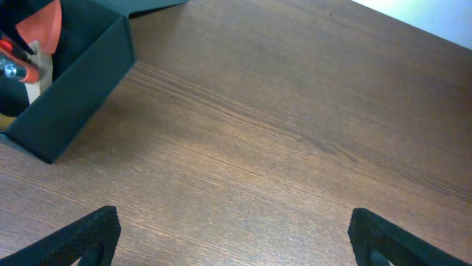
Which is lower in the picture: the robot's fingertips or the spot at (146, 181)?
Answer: the robot's fingertips
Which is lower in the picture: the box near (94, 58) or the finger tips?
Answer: the finger tips
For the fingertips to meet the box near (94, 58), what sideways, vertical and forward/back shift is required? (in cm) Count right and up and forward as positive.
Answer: -15.8, 3.5, 20.4
